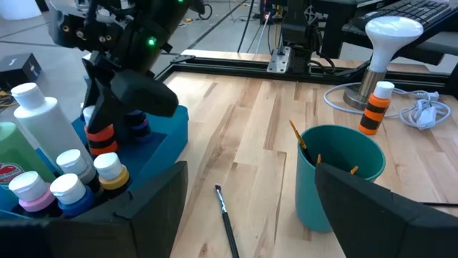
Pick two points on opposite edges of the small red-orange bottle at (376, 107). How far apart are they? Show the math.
Actual size ≈ 3.3 cm
Opposite edges: (368, 104), (386, 111)
Apparent size = sqrt((386 - 368)^2 + (111 - 104)^2) = 19 px
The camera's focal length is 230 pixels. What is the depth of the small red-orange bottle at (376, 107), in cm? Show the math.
Distance from the camera = focal length * actual size / apparent size = 230 * 3.3 / 19 = 39.9 cm
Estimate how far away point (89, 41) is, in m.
0.227
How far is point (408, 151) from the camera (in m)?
0.404
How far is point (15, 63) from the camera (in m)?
2.537
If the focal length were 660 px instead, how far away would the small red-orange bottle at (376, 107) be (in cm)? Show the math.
Distance from the camera = focal length * actual size / apparent size = 660 * 3.3 / 19 = 114.6 cm
